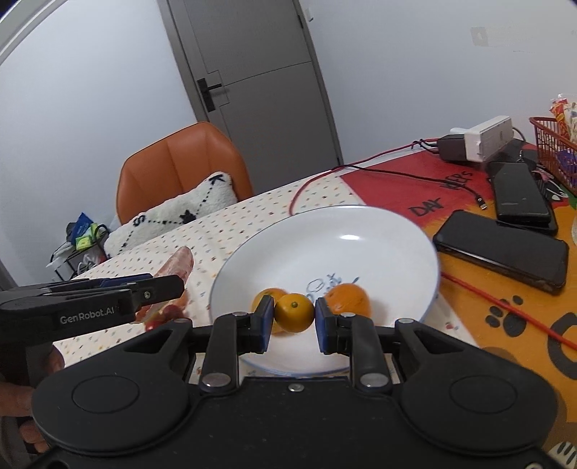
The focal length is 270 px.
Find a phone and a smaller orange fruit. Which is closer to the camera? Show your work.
Phone: at (505, 256), depth ≈ 20.5 cm
Smaller orange fruit: at (293, 310), depth ≈ 13.0 cm
Depths: 13.0 < 20.5
Answer: smaller orange fruit
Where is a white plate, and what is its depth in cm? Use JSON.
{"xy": [311, 251], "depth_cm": 30.1}
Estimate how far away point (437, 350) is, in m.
0.072
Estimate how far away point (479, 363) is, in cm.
5.4
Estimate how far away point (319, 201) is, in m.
0.418
